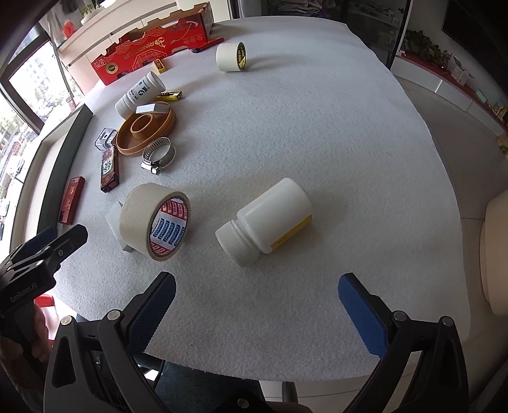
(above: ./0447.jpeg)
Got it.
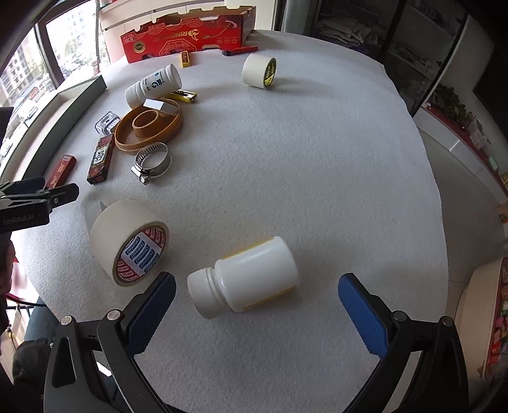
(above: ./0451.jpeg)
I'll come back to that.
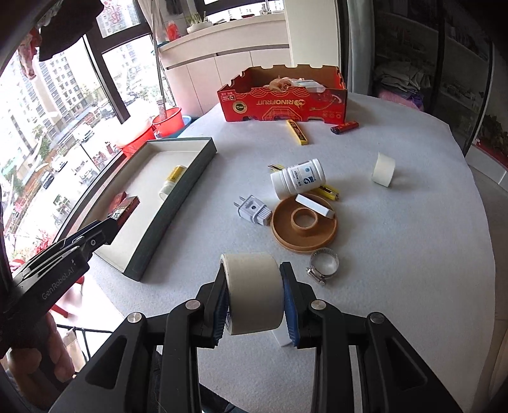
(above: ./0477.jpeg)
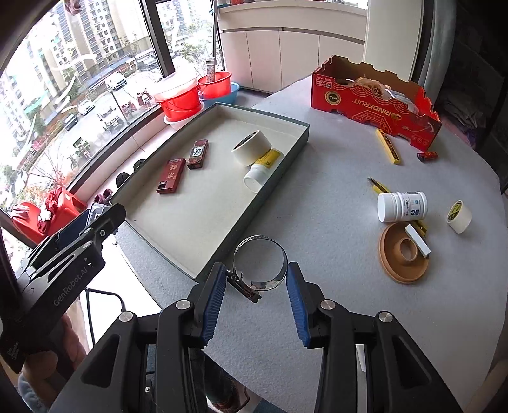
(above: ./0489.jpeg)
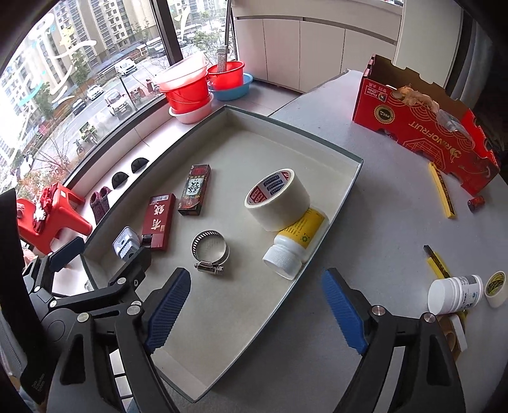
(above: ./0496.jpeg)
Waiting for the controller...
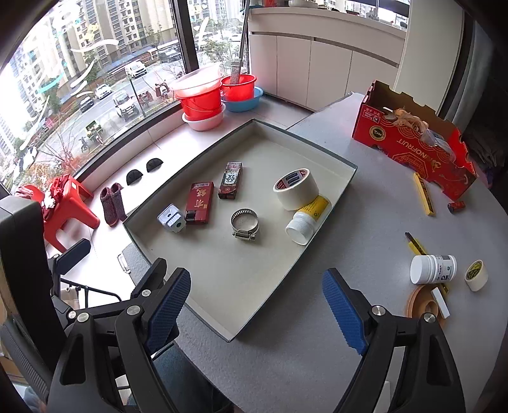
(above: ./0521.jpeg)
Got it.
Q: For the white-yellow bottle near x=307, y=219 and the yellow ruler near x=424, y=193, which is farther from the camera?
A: The yellow ruler
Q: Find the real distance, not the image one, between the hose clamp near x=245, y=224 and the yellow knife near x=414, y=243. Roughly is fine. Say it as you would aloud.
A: Twenty-six centimetres
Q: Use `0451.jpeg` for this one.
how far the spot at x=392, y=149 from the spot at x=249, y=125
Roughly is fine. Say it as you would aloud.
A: Nineteen centimetres
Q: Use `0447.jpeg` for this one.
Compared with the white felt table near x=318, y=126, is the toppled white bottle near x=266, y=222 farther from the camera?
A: No
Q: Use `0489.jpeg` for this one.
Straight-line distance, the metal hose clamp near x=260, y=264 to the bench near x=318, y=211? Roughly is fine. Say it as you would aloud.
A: Fifteen centimetres
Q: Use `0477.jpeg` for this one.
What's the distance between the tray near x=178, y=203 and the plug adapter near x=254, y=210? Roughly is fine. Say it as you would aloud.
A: Thirteen centimetres
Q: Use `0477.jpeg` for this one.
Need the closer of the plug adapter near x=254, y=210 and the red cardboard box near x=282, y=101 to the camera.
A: The plug adapter
